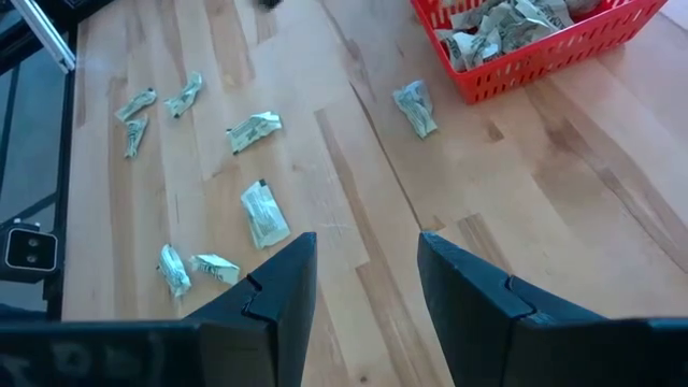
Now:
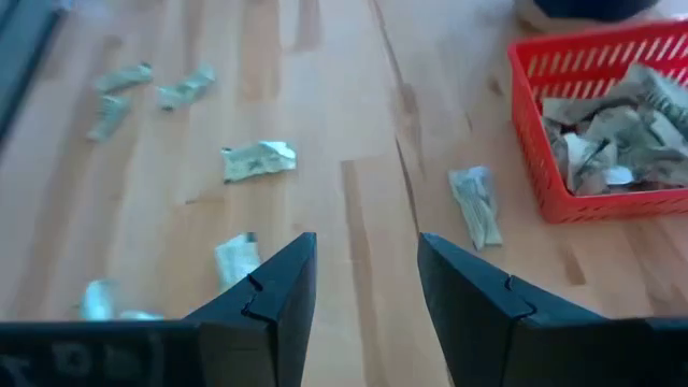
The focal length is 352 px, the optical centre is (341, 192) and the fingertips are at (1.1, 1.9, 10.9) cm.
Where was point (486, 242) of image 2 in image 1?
[427, 131]
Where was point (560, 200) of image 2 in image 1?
[461, 80]
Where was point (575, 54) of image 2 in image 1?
out of view
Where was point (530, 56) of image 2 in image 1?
out of view
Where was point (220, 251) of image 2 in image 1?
[244, 197]
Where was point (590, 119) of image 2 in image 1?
[482, 19]
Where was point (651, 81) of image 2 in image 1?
out of view
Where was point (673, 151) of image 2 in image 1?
[527, 21]
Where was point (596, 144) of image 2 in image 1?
[483, 36]
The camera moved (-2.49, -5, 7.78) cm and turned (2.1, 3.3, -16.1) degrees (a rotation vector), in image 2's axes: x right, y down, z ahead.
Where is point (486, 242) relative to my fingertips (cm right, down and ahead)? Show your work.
In image 1: (427, 131)
Lens distortion: small
Without the rotation = (427, 131) rotated by (-2.1, -3.3, 16.1) degrees = (417, 168)
Shift in y = 168 − 242 = -74 px
Pixels from centre = 168 − 192 = -24 px
Depth = (focal length × move down − pixels from centre × move ahead) / shift = (352 × (-5) − (-24) × 7.78) / (-74) = (-1760 − (-186.72)) / (-74) = -1573.28 / (-74) = 21.3 cm
Right of the camera = (x − centre x) × depth / focal length = (486 − 341) × 21.3 / 352 = 8.8 cm
Down from the camera = (y − centre y) × depth / focal length = (242 − 192) × 21.3 / 352 = 3.0 cm
Offset = (right, down, depth) − fingertips = (8.8, 3.0, 21.3) − (1.1, 1.9, 10.9) = (7.7, 1.1, 10.4) cm
Between the fingers? no
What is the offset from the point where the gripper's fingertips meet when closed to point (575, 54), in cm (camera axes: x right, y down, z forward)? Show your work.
In image 1: out of view, so can't triangulate
Depth by eye ≈ 21.7 cm
Right of the camera ≈ 14.7 cm
Down from the camera ≈ -8.6 cm
Offset = (right, down, depth) − fingertips = (14.7, -8.6, 21.7) − (1.1, 1.9, 10.9) = (13.6, -10.5, 10.8) cm
Between the fingers? no
